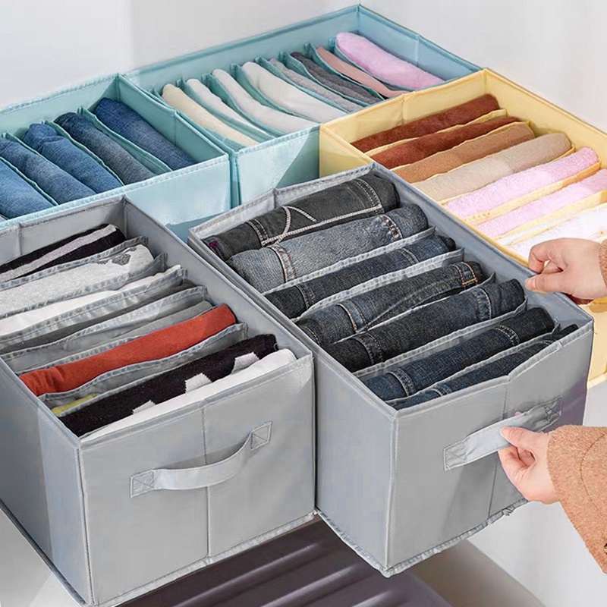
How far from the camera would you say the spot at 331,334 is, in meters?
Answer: Close to 1.86 m.
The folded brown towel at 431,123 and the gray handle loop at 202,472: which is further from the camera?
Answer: Farther: the folded brown towel
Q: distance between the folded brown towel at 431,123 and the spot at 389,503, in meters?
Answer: Approximately 0.68 m.
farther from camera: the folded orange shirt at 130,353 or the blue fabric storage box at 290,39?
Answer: The blue fabric storage box is further away.
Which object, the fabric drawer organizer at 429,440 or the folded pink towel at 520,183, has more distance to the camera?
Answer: The folded pink towel is more distant.
